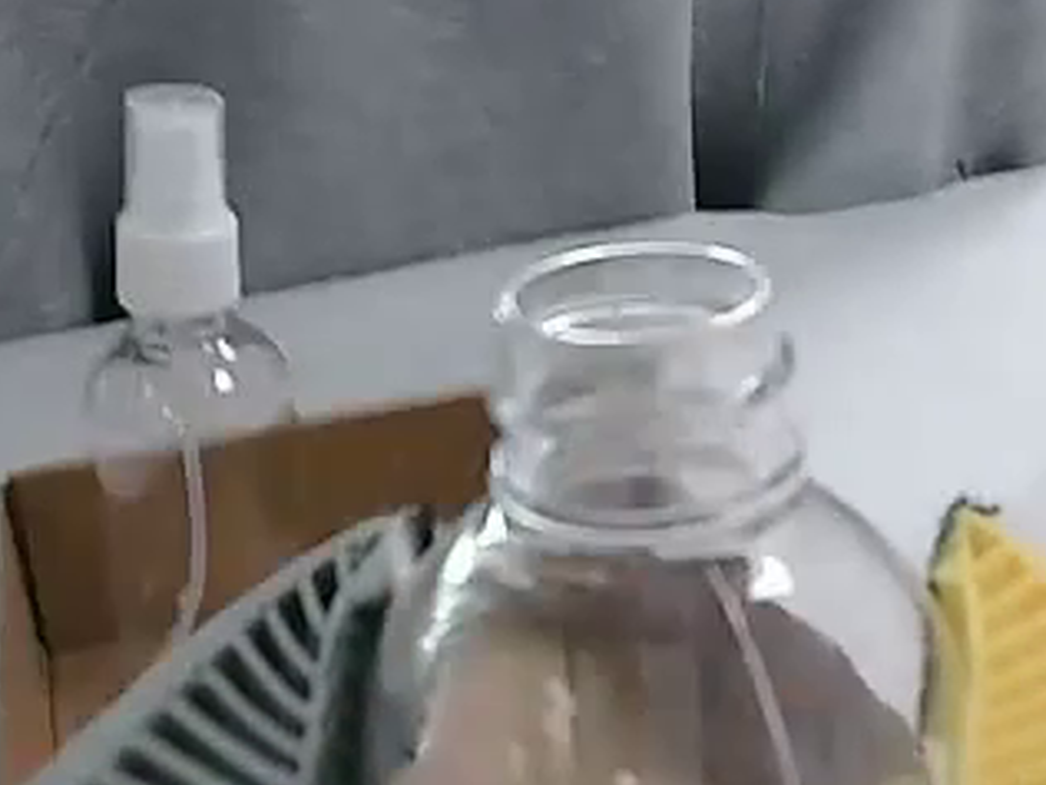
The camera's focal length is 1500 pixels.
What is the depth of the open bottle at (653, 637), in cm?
10.3
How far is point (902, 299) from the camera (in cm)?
46.5
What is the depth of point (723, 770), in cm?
9.7
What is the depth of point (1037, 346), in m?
0.445
